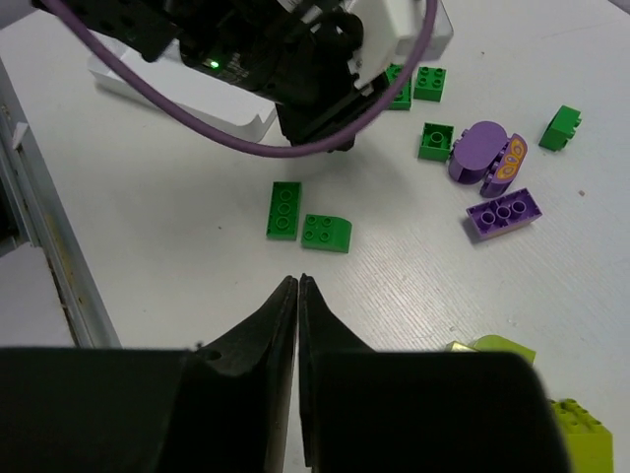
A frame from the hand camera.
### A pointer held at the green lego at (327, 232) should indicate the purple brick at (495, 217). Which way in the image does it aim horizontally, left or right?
right

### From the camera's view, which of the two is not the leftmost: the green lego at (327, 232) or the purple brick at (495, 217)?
the purple brick

